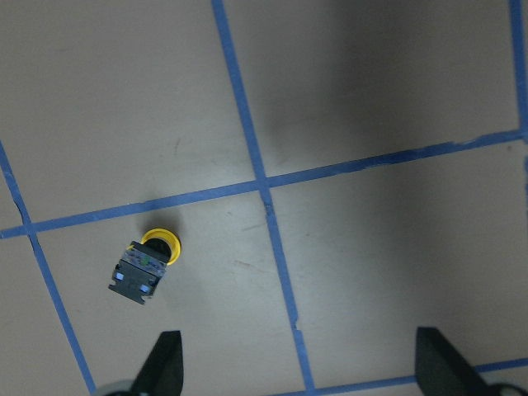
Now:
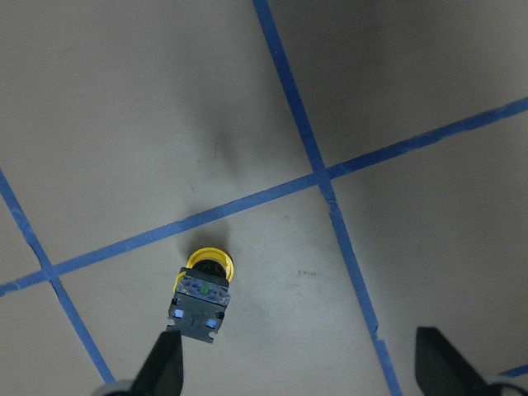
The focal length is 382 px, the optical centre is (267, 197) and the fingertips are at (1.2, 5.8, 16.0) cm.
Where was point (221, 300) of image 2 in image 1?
[156, 271]
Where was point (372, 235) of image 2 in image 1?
[300, 240]
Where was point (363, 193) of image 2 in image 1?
[296, 203]
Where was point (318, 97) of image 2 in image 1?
[266, 118]
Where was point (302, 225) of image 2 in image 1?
[242, 222]
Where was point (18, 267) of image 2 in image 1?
[4, 220]
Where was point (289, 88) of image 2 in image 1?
[242, 107]
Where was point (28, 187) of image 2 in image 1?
[20, 156]
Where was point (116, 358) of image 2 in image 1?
[75, 309]
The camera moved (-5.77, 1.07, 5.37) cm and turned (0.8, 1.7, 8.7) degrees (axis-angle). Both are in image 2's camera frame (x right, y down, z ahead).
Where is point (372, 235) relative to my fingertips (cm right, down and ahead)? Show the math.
Same point in image 1: (300, 240)
Lens distortion: small
Corrected for the turn = (300, 240) rotated by (-0.8, -1.7, -8.7) degrees = (295, 241)
Disparity in x = 295 - 372 = -77 px
Pixels from centre = 295 - 267 = 28 px
Depth = (focal length * move right - pixels from centre * move ahead) / disparity = (382 * (-5.77) - 28 * 5.37) / (-77) = (-2204.14 - 150.36) / (-77) = -2354.5 / (-77) = 30.6 cm
Right of the camera = (x - centre x) * depth / focal length = (372 - 267) * 30.6 / 382 = 8.4 cm
Down from the camera = (y - centre y) * depth / focal length = (235 - 197) * 30.6 / 382 = 3.0 cm
Offset = (right, down, depth) - fingertips = (8.4, 3.0, 30.6) - (1.2, 5.8, 16.0) = (7.2, -2.8, 14.6) cm
If I closed now, would that point be between the fingertips? no
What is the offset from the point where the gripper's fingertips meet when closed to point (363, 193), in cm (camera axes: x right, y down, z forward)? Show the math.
Same point in image 1: (296, 203)
Lens distortion: small
Corrected for the turn = (296, 203) rotated by (-0.8, -1.7, -8.7) degrees = (286, 205)
Disparity in x = 286 - 363 = -77 px
Pixels from centre = 286 - 267 = 19 px
Depth = (focal length * move right - pixels from centre * move ahead) / disparity = (382 * (-5.77) - 19 * 5.37) / (-77) = (-2204.14 - 102.03) / (-77) = -2306.17 / (-77) = 30.0 cm
Right of the camera = (x - centre x) * depth / focal length = (363 - 267) * 30.0 / 382 = 7.5 cm
Down from the camera = (y - centre y) * depth / focal length = (193 - 197) * 30.0 / 382 = -0.3 cm
Offset = (right, down, depth) - fingertips = (7.5, -0.3, 30.0) - (1.2, 5.8, 16.0) = (6.3, -6.1, 14.0) cm
If I closed now, would that point be between the fingertips? no
